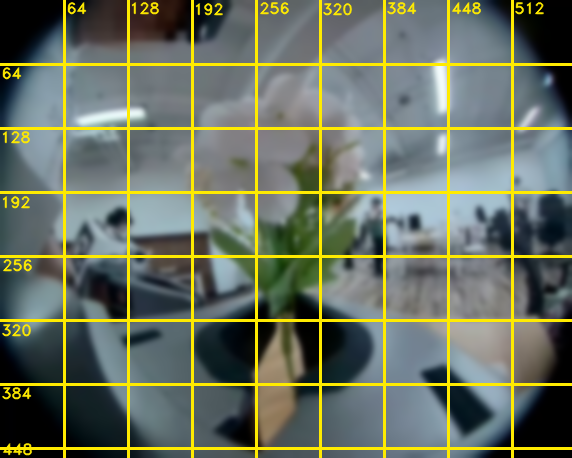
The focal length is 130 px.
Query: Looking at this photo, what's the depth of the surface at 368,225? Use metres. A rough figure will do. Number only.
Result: 2.5
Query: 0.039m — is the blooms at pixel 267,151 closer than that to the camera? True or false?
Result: false
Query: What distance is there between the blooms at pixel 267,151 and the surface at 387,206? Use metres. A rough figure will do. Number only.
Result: 5.8
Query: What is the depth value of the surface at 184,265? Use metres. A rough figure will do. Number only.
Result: 2.2
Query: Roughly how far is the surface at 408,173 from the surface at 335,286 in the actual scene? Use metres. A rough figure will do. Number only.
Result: 4.6
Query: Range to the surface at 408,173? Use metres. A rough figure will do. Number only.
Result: 3.6
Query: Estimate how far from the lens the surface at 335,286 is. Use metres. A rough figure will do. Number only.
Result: 2.4
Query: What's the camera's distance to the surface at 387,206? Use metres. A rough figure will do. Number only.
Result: 4.3
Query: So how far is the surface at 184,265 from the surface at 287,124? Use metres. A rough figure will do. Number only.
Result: 2.9
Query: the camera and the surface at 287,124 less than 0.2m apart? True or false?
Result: true
